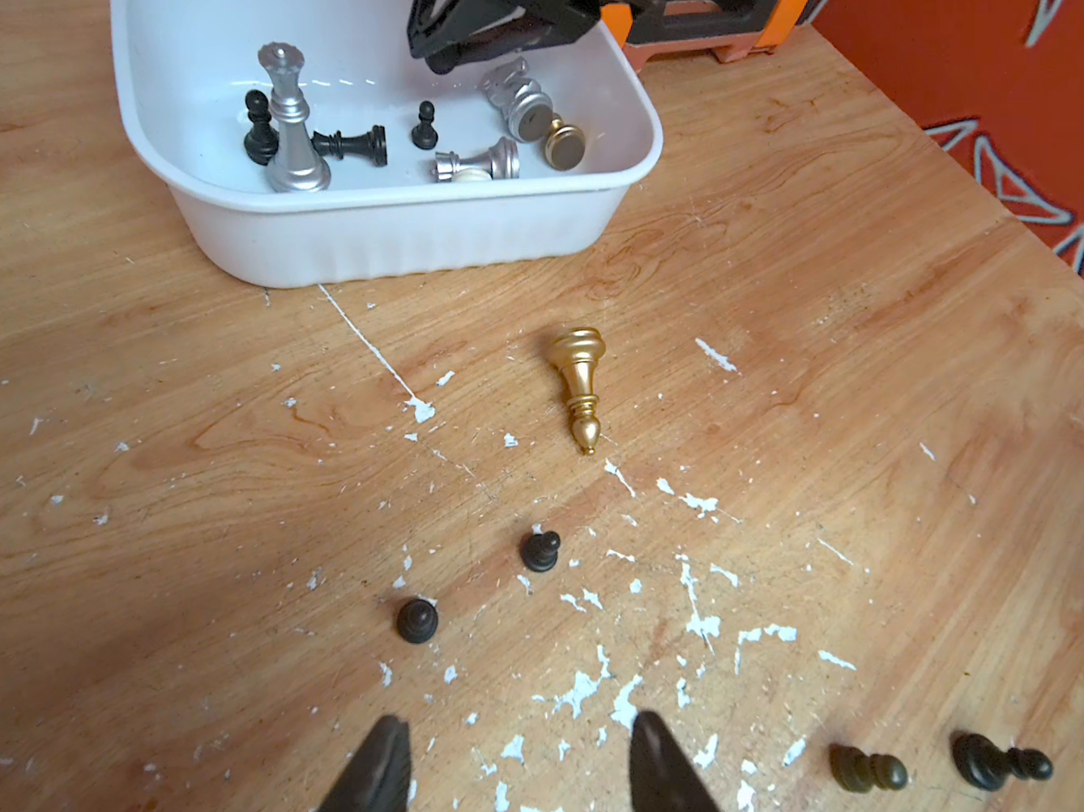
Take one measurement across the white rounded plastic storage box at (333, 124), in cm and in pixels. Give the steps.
Actual span: about 24.1 cm
Opposite edges: (123, 124), (659, 124)
Span in pixels = 659 - 123 = 536 px
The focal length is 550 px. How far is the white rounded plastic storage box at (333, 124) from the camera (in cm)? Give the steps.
Depth = focal length * actual span / span in pixels = 550 * 24.1 / 536 = 24.7 cm
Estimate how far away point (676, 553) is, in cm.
25.7
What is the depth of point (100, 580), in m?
0.20
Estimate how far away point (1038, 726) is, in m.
0.27
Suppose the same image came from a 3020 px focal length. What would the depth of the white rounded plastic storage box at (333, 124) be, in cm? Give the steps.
Depth = focal length * actual span / span in pixels = 3020 * 24.1 / 536 = 135.8 cm
